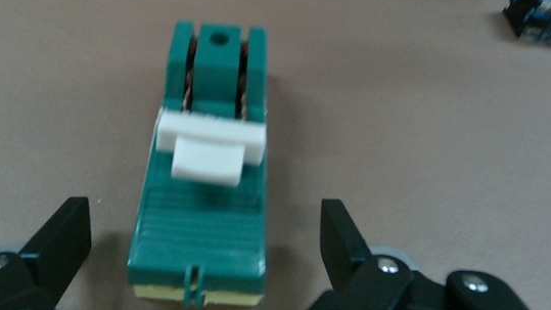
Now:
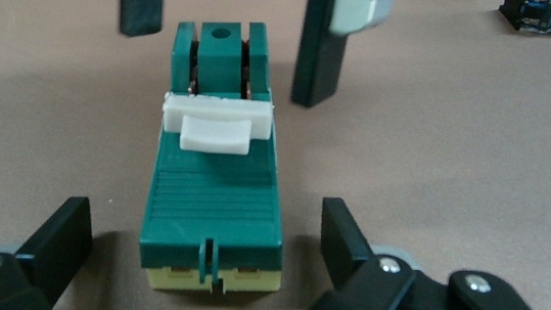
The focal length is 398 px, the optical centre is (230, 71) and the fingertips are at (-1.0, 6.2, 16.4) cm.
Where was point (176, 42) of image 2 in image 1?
[172, 46]
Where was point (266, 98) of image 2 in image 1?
[260, 117]
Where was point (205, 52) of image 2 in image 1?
[202, 61]
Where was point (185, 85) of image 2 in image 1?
[180, 92]
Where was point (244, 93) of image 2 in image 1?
[239, 109]
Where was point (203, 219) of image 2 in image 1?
[190, 245]
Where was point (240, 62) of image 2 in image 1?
[237, 70]
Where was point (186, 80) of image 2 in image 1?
[181, 86]
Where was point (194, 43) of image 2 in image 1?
[192, 42]
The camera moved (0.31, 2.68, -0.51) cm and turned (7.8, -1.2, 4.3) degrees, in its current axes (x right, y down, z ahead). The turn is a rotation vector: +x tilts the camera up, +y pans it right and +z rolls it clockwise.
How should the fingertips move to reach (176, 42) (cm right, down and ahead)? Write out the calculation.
In image 1: (172, 46)
Lens distortion: small
Without the rotation = (172, 46) rotated by (-7.8, 1.2, -4.3) degrees = (181, 104)
Disparity in y = 104 − 42 = 62 px
Pixels from centre = 104 − 71 = 33 px
Depth = (focal length × move down − pixels from centre × move ahead) / disparity = (398 × 2.68 − 33 × (-0.51)) / 62 = (1066.64 − (-16.83)) / 62 = 1083.47 / 62 = 17.5 cm
Right of the camera = (x − centre x) × depth / focal length = (176 − 230) × 17.5 / 398 = -2.4 cm
Down from the camera = (y − centre y) × depth / focal length = (42 − 71) × 17.5 / 398 = -1.3 cm
From the fingertips = (right, down, depth) − fingertips = (-2.4, -1.3, 17.5) − (-1.0, 6.2, 16.4) = (-1.4, -7.5, 1.1) cm
Is that point where the fingertips would close? no
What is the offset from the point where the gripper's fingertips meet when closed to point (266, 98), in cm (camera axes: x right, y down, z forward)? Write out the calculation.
In image 1: (260, 117)
Lens distortion: small
Without the rotation = (260, 117) rotated by (-7.8, 1.2, -4.3) degrees = (275, 170)
Disparity in y = 170 − 98 = 72 px
Pixels from centre = 170 − 71 = 99 px
Depth = (focal length × move down − pixels from centre × move ahead) / disparity = (398 × 2.68 − 99 × (-0.51)) / 72 = (1066.64 − (-50.49)) / 72 = 1117.13 / 72 = 15.5 cm
Right of the camera = (x − centre x) × depth / focal length = (266 − 230) × 15.5 / 398 = 1.4 cm
Down from the camera = (y − centre y) × depth / focal length = (98 − 71) × 15.5 / 398 = 1.1 cm
From the fingertips = (right, down, depth) − fingertips = (1.4, 1.1, 15.5) − (-1.0, 6.2, 16.4) = (2.4, -5.1, -0.9) cm
Is that point where the fingertips would close? no
